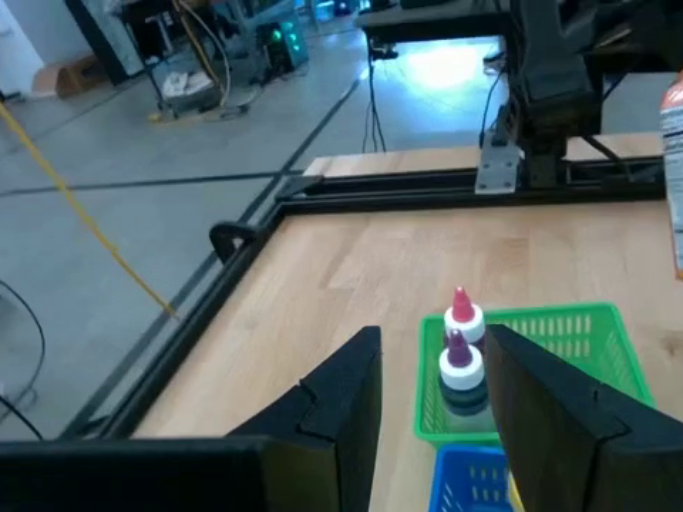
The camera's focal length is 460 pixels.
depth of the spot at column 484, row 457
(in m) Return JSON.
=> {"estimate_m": 0.271}
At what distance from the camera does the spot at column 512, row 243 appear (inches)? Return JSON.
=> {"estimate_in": 19.7}
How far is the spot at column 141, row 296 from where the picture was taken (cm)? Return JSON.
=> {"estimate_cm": 217.8}
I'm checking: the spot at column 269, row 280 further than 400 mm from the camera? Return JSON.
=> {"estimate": true}
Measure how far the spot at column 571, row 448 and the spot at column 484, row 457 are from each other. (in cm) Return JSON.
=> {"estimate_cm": 23.5}
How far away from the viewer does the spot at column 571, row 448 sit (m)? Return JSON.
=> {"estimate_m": 0.063}
